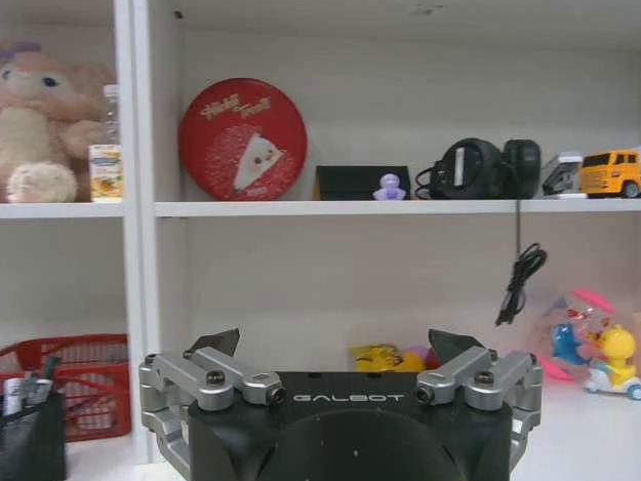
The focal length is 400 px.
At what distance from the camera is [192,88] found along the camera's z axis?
2.350 feet

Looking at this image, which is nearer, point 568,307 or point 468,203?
point 468,203

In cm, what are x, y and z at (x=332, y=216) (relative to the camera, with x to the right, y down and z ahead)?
(2.3, -4.5, 77.1)

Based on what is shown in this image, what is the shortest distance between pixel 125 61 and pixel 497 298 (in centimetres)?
77.7

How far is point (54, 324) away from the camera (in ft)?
2.286

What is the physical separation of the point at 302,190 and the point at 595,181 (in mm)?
510

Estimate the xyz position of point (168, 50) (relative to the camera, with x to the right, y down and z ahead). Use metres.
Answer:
(-0.230, -0.288, 0.604)

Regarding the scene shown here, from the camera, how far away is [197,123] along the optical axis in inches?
25.74

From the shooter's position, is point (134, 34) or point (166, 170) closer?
point (134, 34)

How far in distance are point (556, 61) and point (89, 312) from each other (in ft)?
3.378

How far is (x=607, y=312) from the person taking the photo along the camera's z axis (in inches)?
29.35

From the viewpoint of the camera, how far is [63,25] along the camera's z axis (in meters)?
0.676

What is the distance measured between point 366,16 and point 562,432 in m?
0.720

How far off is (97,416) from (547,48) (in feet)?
3.403

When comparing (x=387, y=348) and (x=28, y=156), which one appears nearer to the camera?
(x=28, y=156)

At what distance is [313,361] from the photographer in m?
0.778

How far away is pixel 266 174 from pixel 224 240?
0.157m

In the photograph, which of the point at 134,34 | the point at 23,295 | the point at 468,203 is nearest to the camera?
the point at 134,34

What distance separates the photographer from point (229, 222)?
0.740 meters

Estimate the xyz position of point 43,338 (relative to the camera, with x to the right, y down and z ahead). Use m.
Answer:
(-0.485, 0.173, 0.688)

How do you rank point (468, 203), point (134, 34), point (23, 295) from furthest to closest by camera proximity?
point (23, 295)
point (468, 203)
point (134, 34)

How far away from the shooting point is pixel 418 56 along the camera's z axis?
2.550ft

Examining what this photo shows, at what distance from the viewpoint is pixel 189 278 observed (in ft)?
2.396
